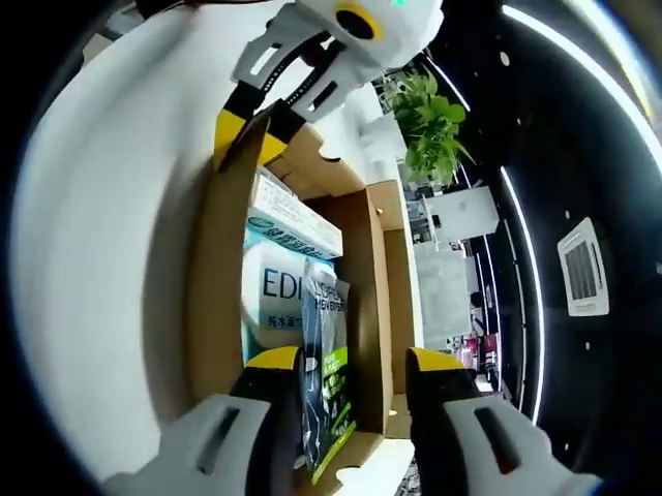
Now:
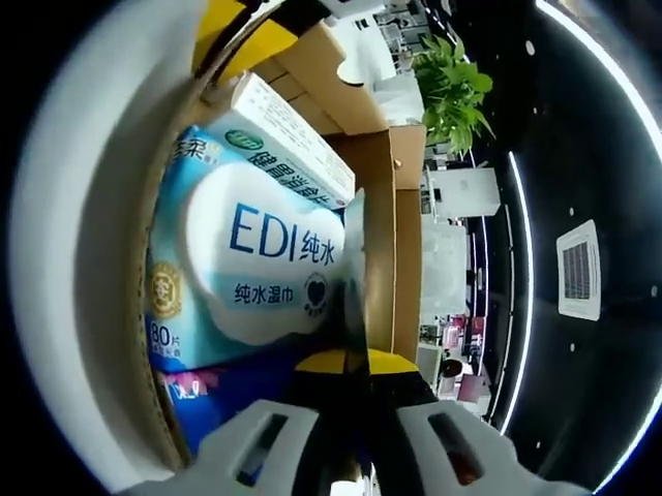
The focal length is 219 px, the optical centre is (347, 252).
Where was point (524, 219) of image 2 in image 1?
[524, 230]
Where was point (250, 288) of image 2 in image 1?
[276, 318]
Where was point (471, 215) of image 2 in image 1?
[472, 236]
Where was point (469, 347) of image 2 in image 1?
[484, 366]
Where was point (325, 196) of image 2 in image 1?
[320, 251]
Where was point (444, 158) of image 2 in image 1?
[439, 184]
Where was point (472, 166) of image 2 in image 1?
[467, 187]
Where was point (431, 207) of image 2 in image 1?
[431, 234]
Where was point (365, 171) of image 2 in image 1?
[351, 222]
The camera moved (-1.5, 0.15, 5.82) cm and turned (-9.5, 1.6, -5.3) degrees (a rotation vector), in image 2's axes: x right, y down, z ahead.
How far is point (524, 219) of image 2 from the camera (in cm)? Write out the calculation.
Match in image 1: (524, 230)
Lens distortion: too large to triangulate
Estimated depth ≈ 304.4 cm
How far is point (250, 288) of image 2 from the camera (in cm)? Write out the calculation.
Match in image 1: (276, 318)
Lens distortion: too large to triangulate
Estimated depth ≈ 8.2 cm
